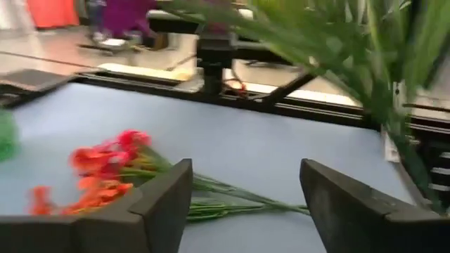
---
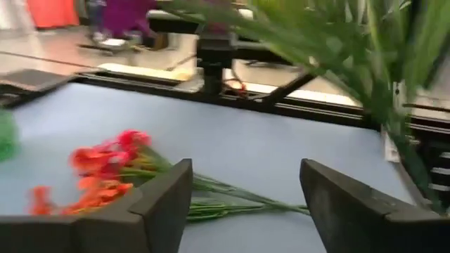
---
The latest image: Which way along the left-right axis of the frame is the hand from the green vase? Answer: right
